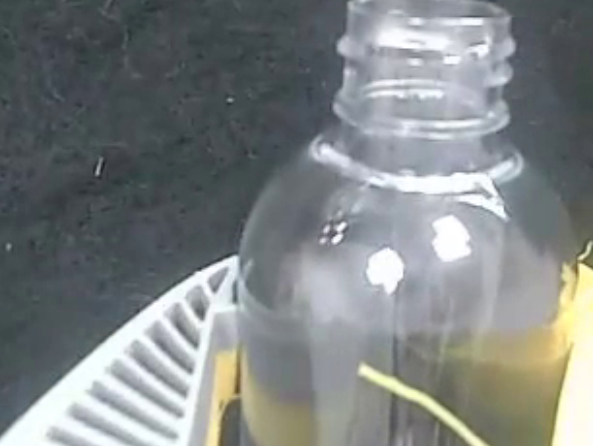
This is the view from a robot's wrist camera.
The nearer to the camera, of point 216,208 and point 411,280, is point 411,280.
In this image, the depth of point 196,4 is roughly 15 cm.
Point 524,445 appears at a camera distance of 11 cm.
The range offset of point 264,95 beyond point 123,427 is 5 cm.
